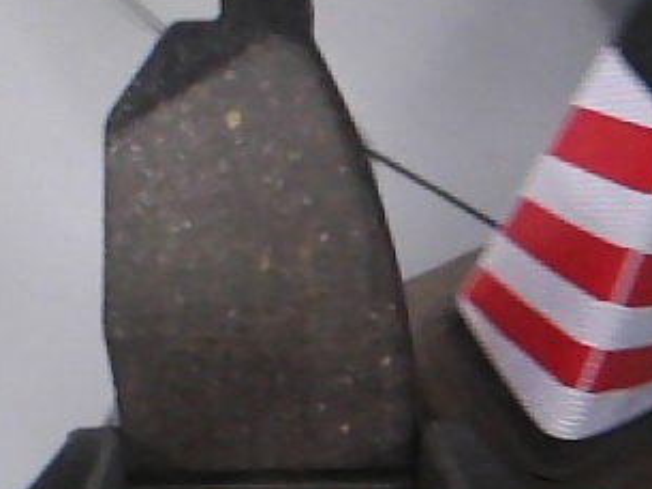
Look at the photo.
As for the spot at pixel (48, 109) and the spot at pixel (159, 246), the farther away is the spot at pixel (48, 109).
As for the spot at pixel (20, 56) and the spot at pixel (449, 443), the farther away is the spot at pixel (20, 56).
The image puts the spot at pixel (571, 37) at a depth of 1.5 m.
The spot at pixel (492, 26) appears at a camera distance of 1.5 m.
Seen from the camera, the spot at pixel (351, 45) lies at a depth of 1.5 m.
